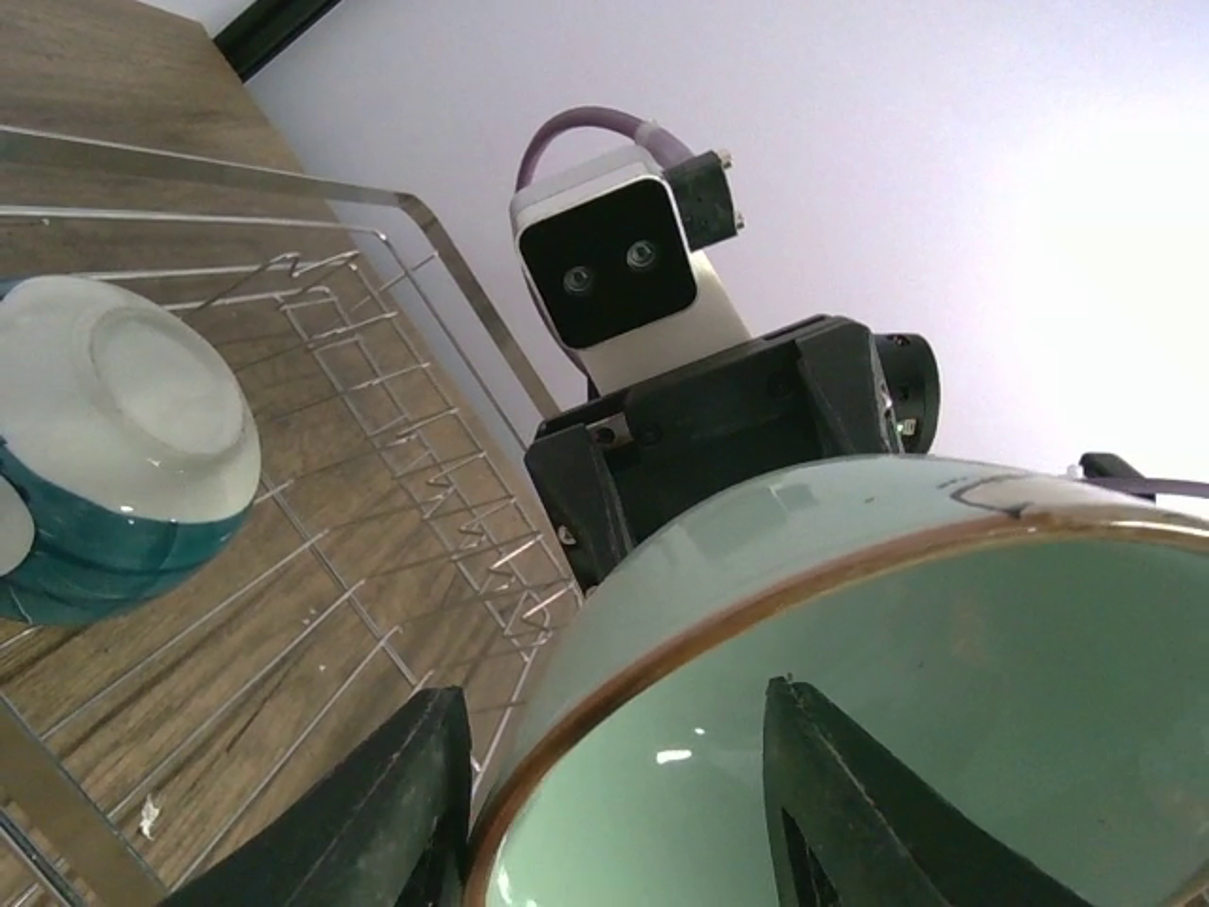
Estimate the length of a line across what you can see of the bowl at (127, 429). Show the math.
Actual size: about 10.5 cm
Edge pixels: (130, 291), (130, 609)
Apparent size = 609 - 291 = 318 px
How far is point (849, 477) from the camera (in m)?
0.10
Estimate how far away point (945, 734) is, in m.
0.12
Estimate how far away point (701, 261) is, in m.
0.20
